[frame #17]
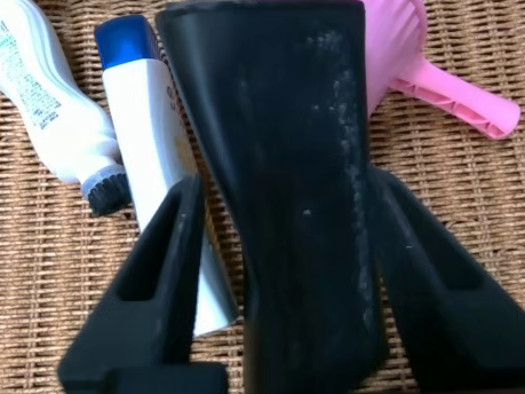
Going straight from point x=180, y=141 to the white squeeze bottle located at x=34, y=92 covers 8.4 cm.
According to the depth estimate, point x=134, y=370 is 6.0 cm from the camera.
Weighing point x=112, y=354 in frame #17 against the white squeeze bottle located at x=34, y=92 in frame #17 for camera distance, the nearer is point x=112, y=354 in frame #17.
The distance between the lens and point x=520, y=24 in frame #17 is 23.4 cm.
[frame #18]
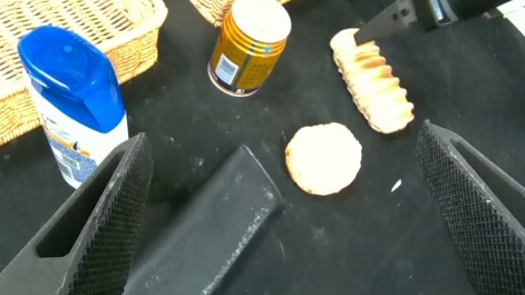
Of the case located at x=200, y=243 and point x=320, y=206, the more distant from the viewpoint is point x=320, y=206.
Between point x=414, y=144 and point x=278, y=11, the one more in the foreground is point x=278, y=11.
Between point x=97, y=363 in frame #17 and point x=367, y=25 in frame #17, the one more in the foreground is point x=97, y=363 in frame #17.
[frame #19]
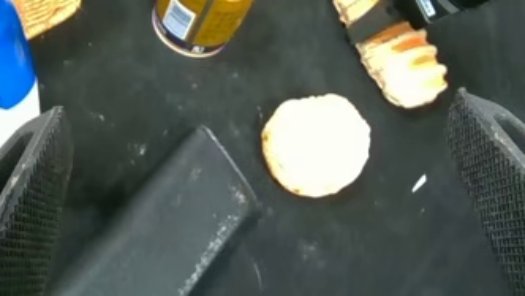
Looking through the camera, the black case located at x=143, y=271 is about 28.6 cm away.
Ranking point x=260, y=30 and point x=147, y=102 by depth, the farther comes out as point x=260, y=30.
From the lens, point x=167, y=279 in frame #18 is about 26.7 cm away.
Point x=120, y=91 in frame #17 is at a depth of 18.1 cm.
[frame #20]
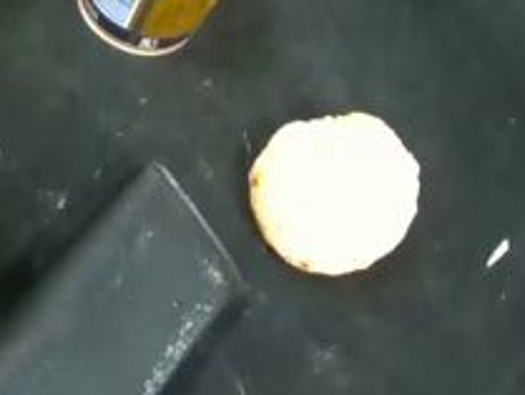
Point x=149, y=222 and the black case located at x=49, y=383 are 7.5 cm apart.
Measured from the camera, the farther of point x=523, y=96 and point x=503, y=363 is point x=523, y=96.
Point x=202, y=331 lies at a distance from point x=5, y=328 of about 7.9 cm.
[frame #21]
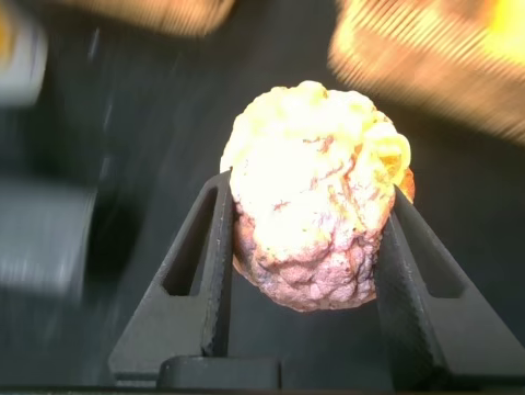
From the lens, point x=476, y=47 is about 16.4 cm away.
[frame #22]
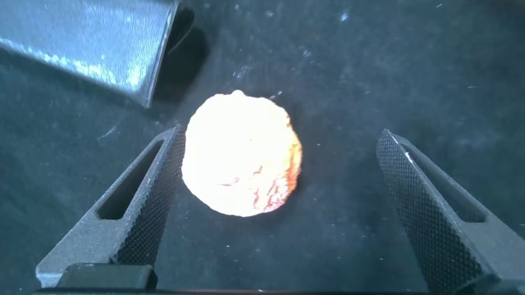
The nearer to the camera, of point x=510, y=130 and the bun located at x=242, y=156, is the bun located at x=242, y=156.
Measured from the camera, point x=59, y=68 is 17.3 cm away.
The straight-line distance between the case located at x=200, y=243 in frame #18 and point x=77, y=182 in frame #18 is 10.8 cm.
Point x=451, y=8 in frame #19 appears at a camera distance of 39.5 cm.
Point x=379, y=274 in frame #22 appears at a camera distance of 18.9 cm.
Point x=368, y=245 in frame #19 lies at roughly 39.5 cm from the camera.
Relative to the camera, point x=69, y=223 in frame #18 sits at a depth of 8.0 cm.
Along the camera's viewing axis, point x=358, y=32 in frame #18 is 41.1 cm out.
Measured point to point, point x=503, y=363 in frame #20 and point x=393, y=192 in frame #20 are 11.2 cm apart.
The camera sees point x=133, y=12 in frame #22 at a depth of 15.5 cm.
